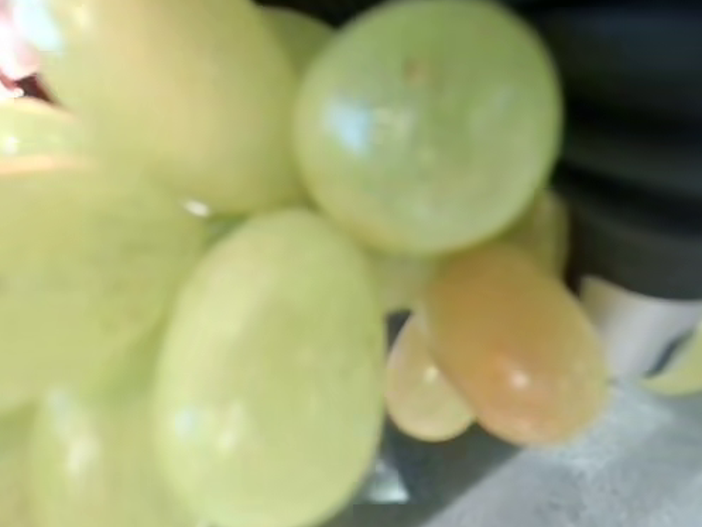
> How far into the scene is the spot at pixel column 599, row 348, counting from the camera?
It's about 7.2 centimetres away.
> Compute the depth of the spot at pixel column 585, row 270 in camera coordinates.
It's roughly 7.1 centimetres from the lens.
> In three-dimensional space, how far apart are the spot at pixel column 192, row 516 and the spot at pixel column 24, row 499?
approx 2.2 centimetres
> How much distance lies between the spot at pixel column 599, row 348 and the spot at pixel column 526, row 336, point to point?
That's roughly 1.4 centimetres.
